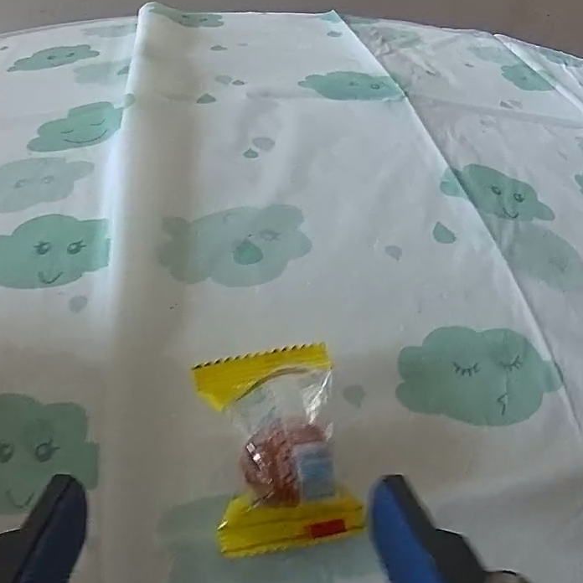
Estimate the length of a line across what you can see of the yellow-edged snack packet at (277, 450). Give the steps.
Actual size ≈ 5.8 cm
Edge pixels: (261, 353), (294, 546)
Size in pixels = sqrt((294 - 261)^2 + (546 - 353)^2) = 196 px
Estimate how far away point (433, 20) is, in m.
0.895
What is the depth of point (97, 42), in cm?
33.4
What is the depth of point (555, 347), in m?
0.184
